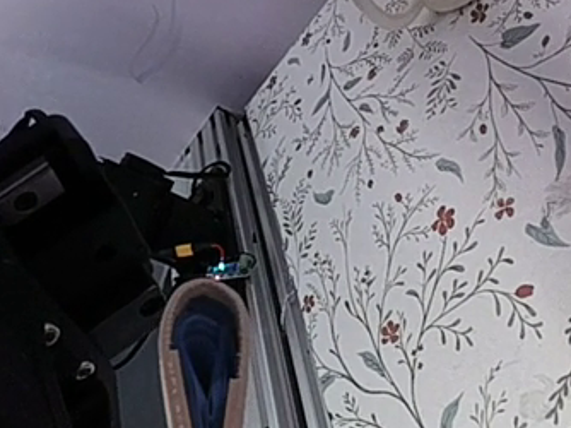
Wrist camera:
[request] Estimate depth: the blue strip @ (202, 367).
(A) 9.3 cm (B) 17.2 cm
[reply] A
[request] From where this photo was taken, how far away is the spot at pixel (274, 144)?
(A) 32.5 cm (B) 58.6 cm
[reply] B
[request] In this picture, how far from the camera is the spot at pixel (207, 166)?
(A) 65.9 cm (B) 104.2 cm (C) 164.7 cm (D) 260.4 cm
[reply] A
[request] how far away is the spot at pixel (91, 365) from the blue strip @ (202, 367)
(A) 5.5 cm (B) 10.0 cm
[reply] A
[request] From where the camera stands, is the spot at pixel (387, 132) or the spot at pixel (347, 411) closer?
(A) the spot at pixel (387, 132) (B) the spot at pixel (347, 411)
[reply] B
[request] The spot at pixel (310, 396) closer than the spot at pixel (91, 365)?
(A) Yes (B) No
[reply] B
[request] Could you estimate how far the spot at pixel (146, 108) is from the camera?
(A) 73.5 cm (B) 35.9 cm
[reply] A
